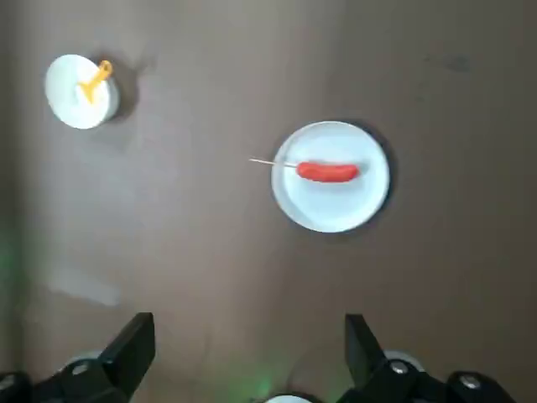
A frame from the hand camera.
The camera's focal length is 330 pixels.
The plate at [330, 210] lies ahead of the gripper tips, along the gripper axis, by 16 inches.
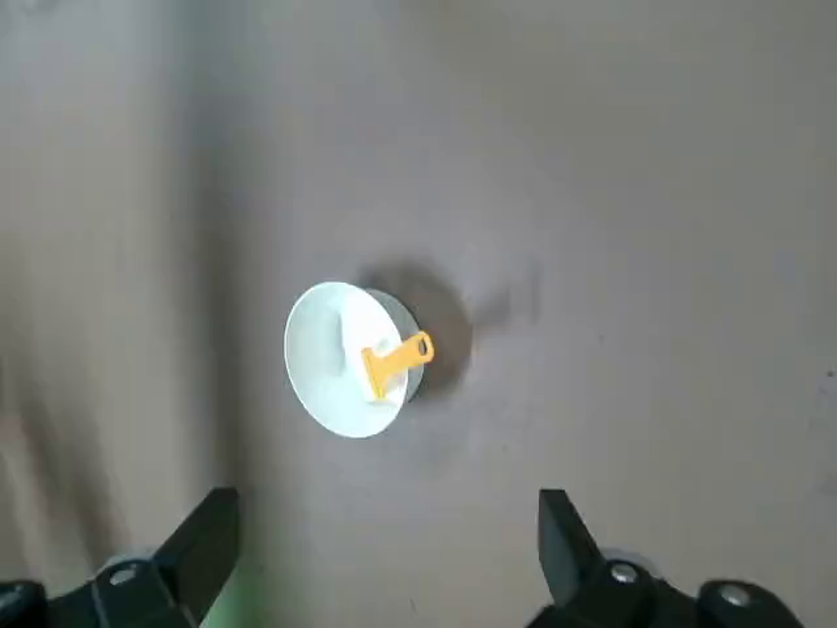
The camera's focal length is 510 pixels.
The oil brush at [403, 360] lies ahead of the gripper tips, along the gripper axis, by 7 inches.
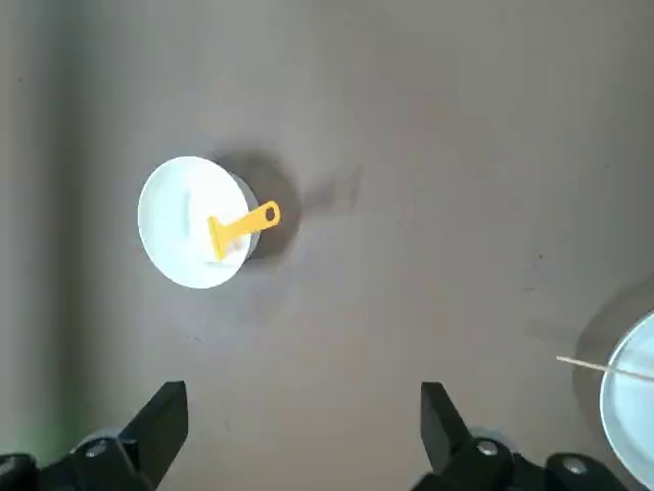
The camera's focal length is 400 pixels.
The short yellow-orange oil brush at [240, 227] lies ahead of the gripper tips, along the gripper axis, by 7 inches.
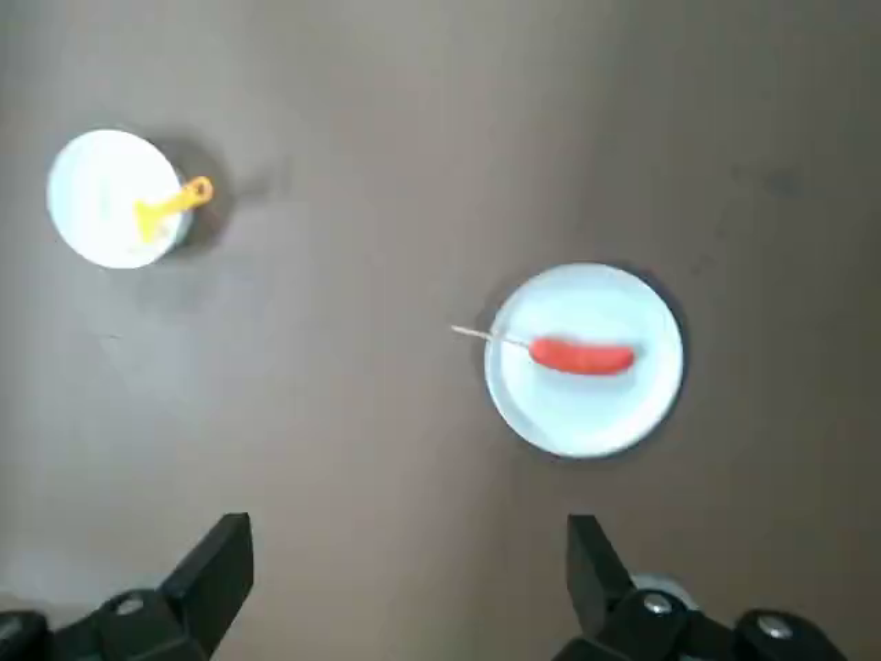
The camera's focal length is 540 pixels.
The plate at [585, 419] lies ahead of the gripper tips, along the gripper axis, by 14 inches.
